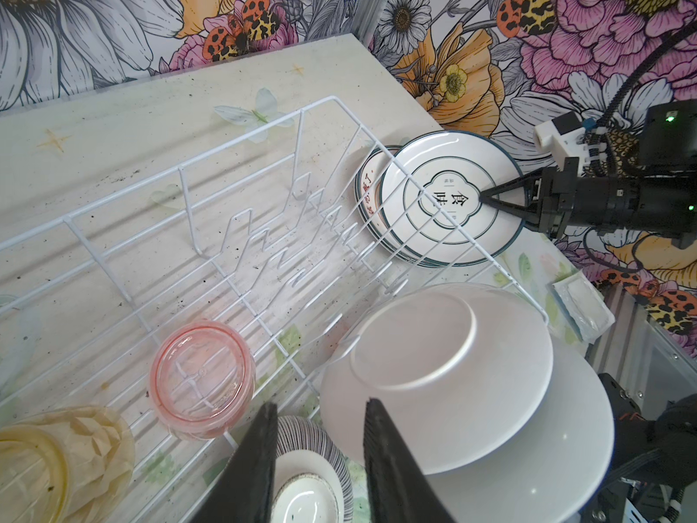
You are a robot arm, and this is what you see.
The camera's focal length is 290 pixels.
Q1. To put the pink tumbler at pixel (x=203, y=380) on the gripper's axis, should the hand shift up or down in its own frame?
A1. down

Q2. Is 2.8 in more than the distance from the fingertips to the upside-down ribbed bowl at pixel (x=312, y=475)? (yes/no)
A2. no

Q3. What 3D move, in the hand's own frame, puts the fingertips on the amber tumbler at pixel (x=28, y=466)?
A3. 5.7 in to the left, then 2.7 in down, then 1.1 in forward

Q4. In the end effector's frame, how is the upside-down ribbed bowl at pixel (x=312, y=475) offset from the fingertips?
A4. 0.2 in to the left, then 5.5 in down, then 2.4 in forward

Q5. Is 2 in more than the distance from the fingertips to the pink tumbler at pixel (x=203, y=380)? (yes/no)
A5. no

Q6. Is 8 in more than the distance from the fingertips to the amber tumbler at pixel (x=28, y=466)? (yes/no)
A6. yes

